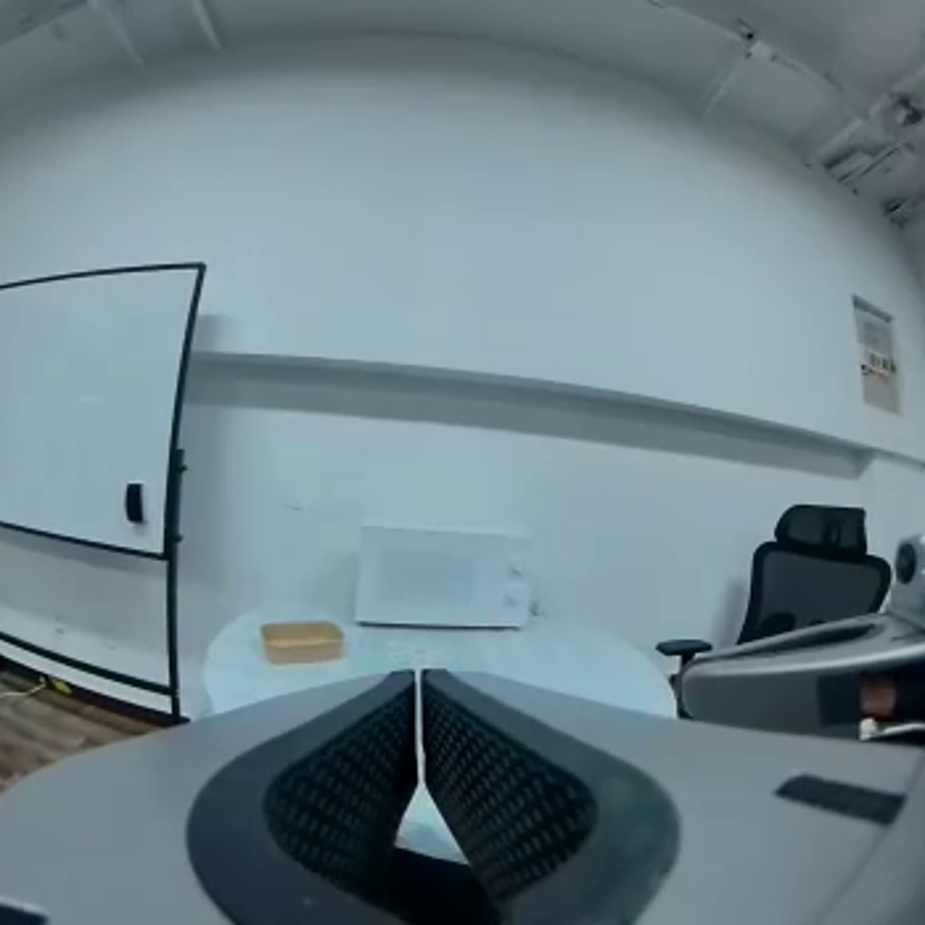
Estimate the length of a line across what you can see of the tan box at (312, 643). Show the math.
True span ~ 15.9 cm
Opposite edges: (262, 643), (342, 643)
Apparent span = 342 - 262 = 80 px
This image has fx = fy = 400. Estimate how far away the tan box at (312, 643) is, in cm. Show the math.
Depth = focal length * true span / apparent span = 400 * 15.9 / 80 = 79.5 cm
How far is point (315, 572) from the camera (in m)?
1.348
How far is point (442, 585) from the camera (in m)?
0.959
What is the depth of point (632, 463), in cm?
132.9
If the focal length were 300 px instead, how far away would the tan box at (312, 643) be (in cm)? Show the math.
Depth = focal length * true span / apparent span = 300 * 15.9 / 80 = 59.6 cm
